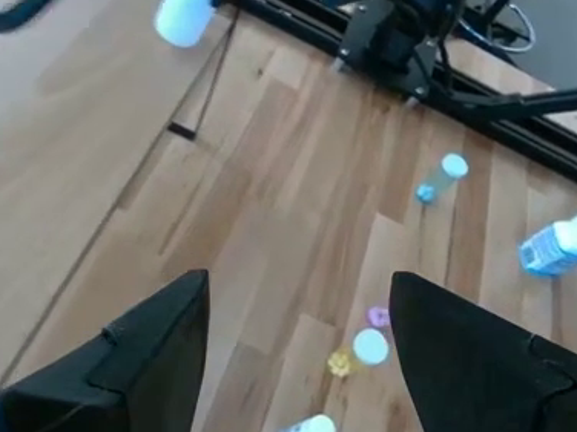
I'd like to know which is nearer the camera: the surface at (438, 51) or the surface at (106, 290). The surface at (106, 290)
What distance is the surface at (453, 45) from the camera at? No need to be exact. 72 cm
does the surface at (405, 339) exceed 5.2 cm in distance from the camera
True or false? True
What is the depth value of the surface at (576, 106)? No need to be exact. 60 cm
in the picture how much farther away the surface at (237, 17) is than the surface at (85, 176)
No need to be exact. 34 cm
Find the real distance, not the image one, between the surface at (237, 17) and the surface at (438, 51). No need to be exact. 26 cm
